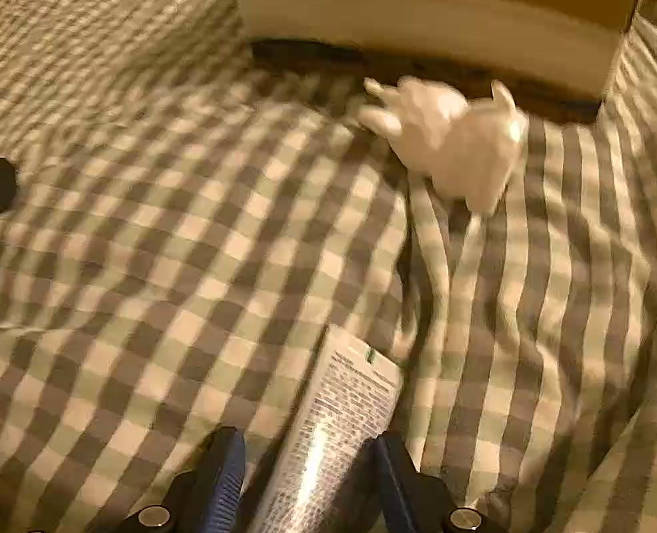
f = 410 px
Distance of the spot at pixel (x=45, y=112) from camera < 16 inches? Yes.
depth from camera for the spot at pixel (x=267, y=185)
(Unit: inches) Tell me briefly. Estimated at 6.4 inches.
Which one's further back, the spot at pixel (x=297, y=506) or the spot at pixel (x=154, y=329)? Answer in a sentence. I'd go with the spot at pixel (x=154, y=329).
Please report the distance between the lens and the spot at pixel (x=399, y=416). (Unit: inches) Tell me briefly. 4.7 inches.
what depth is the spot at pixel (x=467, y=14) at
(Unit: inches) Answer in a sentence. It's roughly 6.7 inches from the lens.
